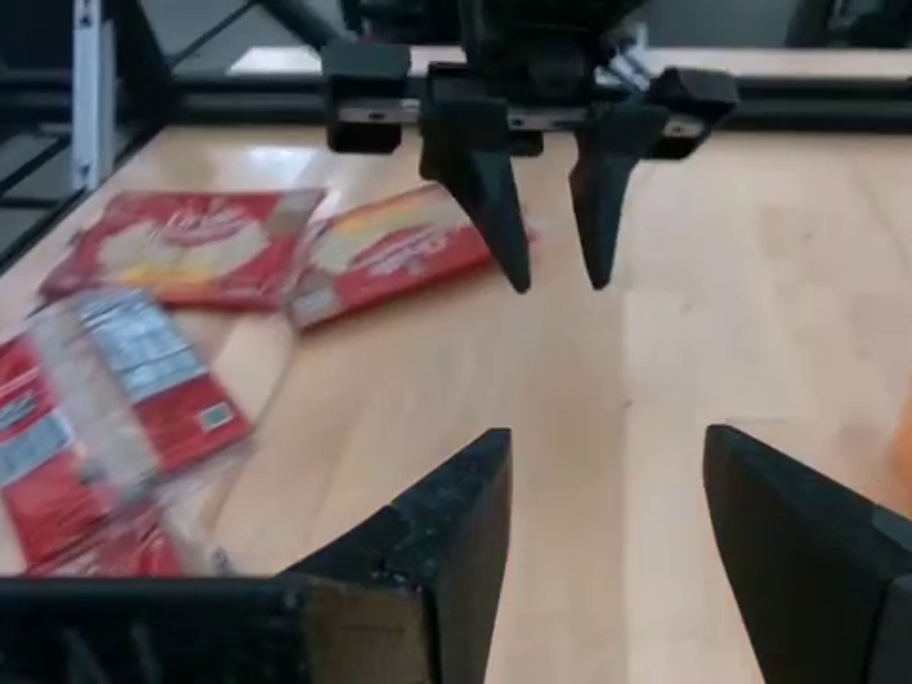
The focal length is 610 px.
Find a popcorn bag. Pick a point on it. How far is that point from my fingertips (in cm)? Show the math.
Where the fingertips would meet: at (606, 450), depth ≈ 10.9 cm
Popcorn bag: at (204, 247), depth ≈ 40.4 cm
Forward = object depth − fingertip depth = 40.4 − 10.9 = 29.5 cm
Right of the fingertips ≈ -23.8 cm
Down from the fingertips ≈ -8.3 cm
Distance = √(forward² + right² + down²) = √(29.5² + (-23.8)² + (-8.3)²) = 38.8 cm
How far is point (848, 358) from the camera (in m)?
0.341
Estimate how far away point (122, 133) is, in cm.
53.1
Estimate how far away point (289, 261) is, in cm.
39.1
